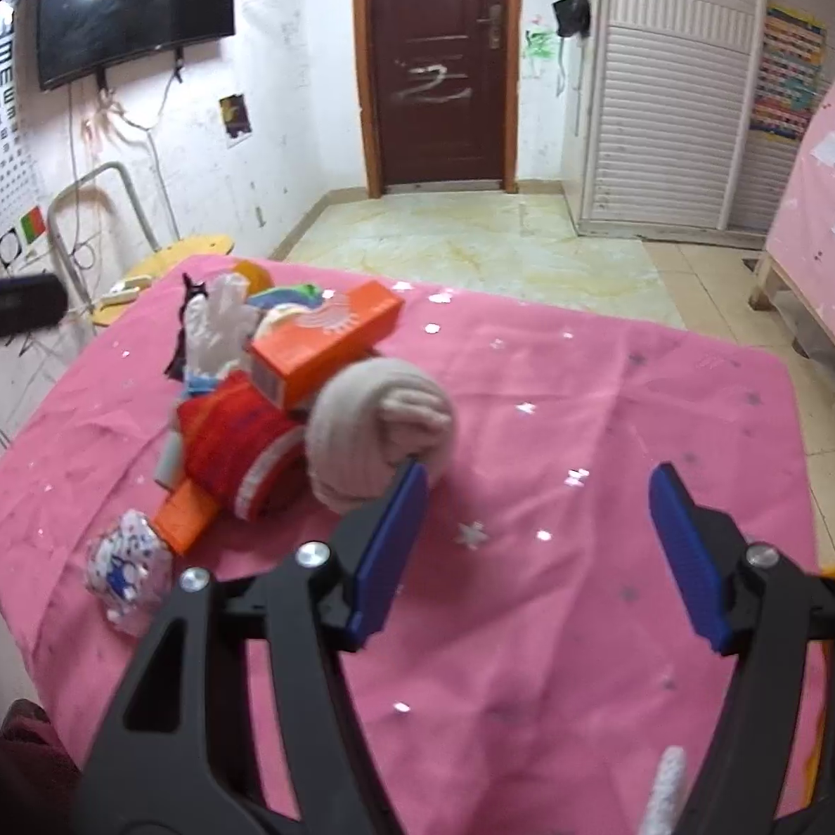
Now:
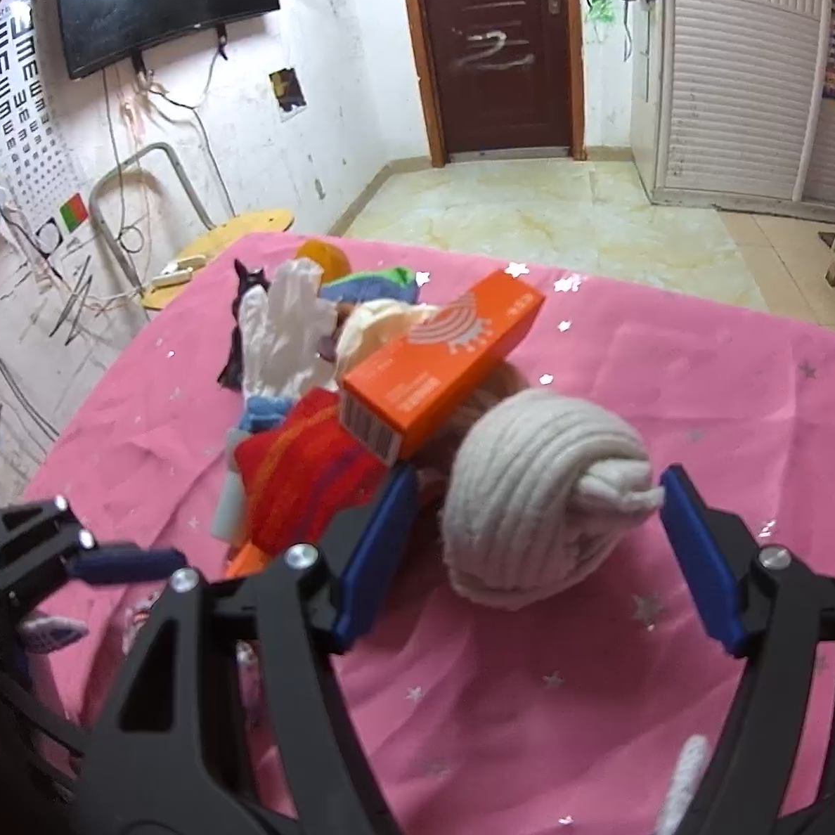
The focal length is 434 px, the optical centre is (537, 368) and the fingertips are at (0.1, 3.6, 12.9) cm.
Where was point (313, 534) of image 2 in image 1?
[227, 464]
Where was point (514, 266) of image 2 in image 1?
[402, 283]
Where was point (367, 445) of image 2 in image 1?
[267, 397]
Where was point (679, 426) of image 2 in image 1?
[513, 401]
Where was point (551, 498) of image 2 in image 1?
[363, 412]
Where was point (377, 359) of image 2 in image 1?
[274, 335]
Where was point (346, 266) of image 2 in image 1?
[269, 282]
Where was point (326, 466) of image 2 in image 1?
[240, 417]
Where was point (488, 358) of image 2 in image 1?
[353, 340]
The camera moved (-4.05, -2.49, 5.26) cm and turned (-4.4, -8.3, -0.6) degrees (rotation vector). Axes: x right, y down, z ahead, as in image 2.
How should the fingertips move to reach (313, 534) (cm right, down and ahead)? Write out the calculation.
Match in image 1: (227, 464)
Lens distortion: significant, but it mostly cancels in the depth
Without the rotation = (227, 464) rotated by (4.4, 8.3, 0.6) degrees = (316, 420)
Shift in y = 420 − 534 = -114 px
Pixels from centre = 420 − 368 = 52 px
Depth = (focal length × move down − pixels from centre × move ahead) / shift = (434 × (-2.49) − 52 × 5.26) / (-114) = (-1080.66 − 273.52) / (-114) = -1354.18 / (-114) = 11.9 cm
Right of the camera ≈ -7.3 cm
Down from the camera ≈ 5.3 cm
Offset = (right, down, depth) − fingertips = (-7.3, 5.3, 11.9) − (0.1, 3.6, 12.9) = (-7.4, 1.7, -1.0) cm
Between the fingers? no
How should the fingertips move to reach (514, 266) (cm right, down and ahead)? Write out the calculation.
Match in image 1: (402, 283)
Lens distortion: too large to triangulate
Depth by eye ≈ 25.9 cm
Right of the camera = (x − centre x) × depth / focal length = (514 − 537) × 25.9 / 434 = -1.4 cm
Down from the camera = (y − centre y) × depth / focal length = (266 − 368) × 25.9 / 434 = -6.1 cm
Offset = (right, down, depth) − fingertips = (-1.4, -6.1, 25.9) − (0.1, 3.6, 12.9) = (-1.5, -9.7, 13.0) cm
Between the fingers? no
